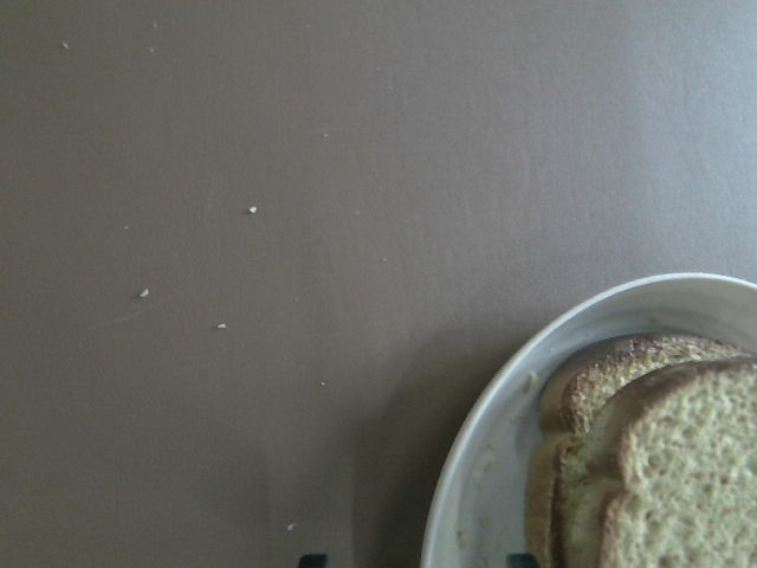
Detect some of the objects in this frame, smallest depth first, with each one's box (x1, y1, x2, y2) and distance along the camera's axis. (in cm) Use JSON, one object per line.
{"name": "bread slice", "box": [565, 359, 757, 568], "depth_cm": 15.0}
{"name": "bread slice", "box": [525, 334, 748, 568], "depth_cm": 17.8}
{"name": "white bowl", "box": [421, 273, 757, 568], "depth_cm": 18.3}

